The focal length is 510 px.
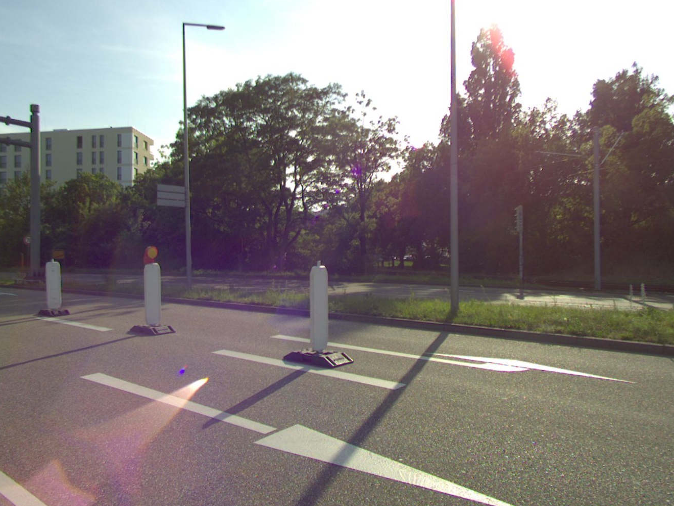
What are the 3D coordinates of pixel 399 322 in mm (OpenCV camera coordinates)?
(1098, 1218, 9364)

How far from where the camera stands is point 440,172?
145ft

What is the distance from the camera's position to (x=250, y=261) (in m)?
40.4

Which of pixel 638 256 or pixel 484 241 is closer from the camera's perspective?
pixel 638 256

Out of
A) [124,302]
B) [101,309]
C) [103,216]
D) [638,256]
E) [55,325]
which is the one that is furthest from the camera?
[103,216]

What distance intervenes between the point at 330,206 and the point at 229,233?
286 inches

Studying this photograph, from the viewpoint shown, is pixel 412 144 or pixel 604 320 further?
pixel 412 144

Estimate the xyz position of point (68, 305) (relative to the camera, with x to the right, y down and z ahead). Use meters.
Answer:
(-7.20, 1.39, 13.10)

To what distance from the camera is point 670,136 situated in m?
28.4

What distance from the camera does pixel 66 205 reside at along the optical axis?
49.7 m

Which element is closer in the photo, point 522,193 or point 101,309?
point 101,309

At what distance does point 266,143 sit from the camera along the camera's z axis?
30846 millimetres

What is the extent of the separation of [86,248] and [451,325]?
40741mm

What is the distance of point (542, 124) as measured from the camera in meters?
43.3

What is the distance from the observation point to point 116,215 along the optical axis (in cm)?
3999

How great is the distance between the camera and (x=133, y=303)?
44.4 ft

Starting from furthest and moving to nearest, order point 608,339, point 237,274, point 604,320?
1. point 237,274
2. point 604,320
3. point 608,339

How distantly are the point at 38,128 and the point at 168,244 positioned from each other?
779 inches

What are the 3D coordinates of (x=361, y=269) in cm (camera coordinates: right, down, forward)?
(137, 91, 3009)

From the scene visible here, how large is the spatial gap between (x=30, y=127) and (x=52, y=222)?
102 feet

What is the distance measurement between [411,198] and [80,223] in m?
30.7

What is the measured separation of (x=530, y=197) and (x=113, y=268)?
1260 inches

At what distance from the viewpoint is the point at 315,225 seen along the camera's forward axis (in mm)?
30385
